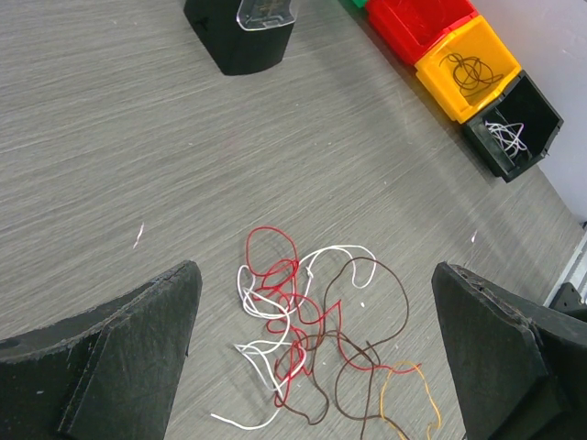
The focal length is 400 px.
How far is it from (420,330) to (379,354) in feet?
0.225

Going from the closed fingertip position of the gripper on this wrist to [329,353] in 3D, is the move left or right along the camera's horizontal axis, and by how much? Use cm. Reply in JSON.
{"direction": "right", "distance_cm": 2.7}

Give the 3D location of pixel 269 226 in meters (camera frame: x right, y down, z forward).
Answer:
(-0.024, 0.007, 0.419)

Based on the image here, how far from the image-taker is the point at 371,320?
0.437 meters

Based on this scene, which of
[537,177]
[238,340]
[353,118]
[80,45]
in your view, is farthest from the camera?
[537,177]

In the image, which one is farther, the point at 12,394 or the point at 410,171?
the point at 410,171

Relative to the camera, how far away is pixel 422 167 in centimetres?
56.7

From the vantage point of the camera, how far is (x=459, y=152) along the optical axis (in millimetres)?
619

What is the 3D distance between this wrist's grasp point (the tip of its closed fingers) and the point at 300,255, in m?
0.282

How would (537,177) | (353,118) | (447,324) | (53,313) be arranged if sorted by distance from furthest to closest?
(537,177), (353,118), (53,313), (447,324)

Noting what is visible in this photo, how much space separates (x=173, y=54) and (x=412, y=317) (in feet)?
1.343

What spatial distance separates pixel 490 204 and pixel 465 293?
1.840 ft

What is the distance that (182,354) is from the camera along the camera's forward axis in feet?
0.429

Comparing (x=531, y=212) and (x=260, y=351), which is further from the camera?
(x=531, y=212)

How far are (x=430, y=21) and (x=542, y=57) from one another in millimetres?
215

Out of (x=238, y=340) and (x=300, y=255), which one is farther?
(x=300, y=255)

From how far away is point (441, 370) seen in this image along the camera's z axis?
0.451 m

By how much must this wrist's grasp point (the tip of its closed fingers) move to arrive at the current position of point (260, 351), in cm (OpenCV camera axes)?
(-4.0, 10.5, 22.6)

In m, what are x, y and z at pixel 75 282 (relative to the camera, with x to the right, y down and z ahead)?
(-0.175, 0.051, 0.336)

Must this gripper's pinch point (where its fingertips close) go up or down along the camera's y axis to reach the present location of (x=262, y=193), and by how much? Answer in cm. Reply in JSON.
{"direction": "up", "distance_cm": 4.7}

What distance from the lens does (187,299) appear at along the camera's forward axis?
137 mm

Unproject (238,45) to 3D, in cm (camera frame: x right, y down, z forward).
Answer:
(-6.0, -19.4, 44.5)

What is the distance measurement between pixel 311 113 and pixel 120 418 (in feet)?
1.518

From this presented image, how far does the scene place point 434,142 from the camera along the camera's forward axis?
600 millimetres

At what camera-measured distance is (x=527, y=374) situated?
78 mm

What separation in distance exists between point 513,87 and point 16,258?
690mm

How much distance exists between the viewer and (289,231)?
17.14 inches
